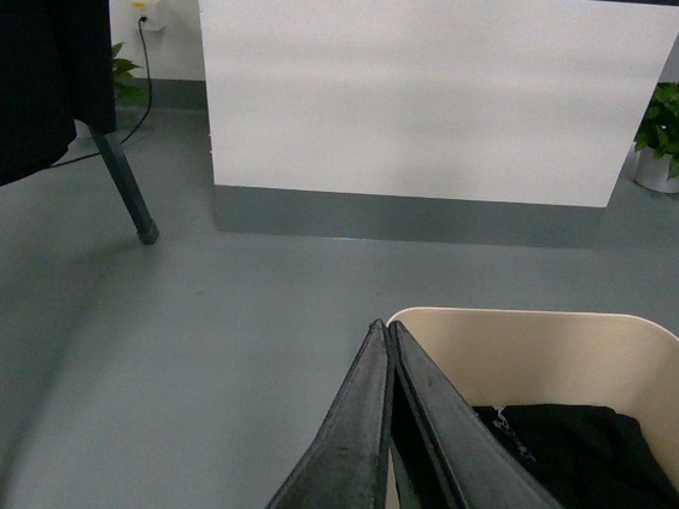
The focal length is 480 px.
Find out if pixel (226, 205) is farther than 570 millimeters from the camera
yes
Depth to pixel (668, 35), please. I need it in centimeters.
Roughly 88.8 centimeters.
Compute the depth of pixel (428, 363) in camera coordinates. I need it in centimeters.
The camera is 8.5 centimeters from pixel (428, 363).
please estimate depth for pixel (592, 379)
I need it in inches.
The depth is 26.4 inches.
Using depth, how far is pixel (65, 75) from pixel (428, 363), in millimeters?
About 503 millimeters, straight-line.
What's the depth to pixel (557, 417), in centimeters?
Approximately 66.9 centimeters.
